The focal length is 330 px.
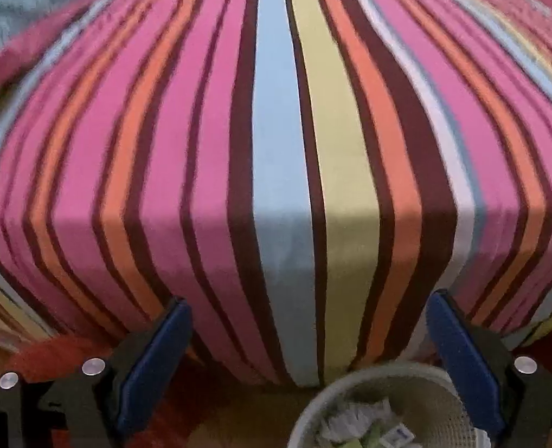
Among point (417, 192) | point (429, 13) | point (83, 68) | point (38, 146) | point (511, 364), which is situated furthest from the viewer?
point (429, 13)

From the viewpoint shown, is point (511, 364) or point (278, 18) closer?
point (511, 364)

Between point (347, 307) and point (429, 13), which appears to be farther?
point (429, 13)

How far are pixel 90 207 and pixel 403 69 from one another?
0.249m

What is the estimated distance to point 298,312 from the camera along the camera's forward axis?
231 mm

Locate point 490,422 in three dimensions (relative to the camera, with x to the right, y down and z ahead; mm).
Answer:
(48, 47, 55)

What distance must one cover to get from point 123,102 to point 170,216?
4.55 inches

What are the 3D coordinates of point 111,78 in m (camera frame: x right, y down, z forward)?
(-0.148, -0.125, 0.249)

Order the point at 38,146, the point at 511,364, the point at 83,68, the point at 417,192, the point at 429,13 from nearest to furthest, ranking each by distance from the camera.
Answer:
the point at 511,364
the point at 417,192
the point at 38,146
the point at 83,68
the point at 429,13

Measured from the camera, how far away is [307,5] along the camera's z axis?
0.307m

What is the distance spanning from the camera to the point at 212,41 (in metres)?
0.267

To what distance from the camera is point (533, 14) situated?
0.358 meters

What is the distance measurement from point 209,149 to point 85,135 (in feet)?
0.344

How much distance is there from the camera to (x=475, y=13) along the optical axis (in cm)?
31.8

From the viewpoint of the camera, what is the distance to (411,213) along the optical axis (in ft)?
0.579

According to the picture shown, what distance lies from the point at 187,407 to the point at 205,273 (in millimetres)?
267

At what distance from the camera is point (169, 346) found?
95 mm

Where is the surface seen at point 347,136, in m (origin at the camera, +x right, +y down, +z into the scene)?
(0.044, -0.054, 0.198)

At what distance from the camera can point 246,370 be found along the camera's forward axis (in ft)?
1.078

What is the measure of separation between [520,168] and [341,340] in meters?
0.198

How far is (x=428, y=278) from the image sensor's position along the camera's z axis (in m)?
0.204

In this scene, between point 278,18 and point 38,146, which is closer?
point 38,146

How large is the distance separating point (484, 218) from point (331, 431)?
1.324 feet
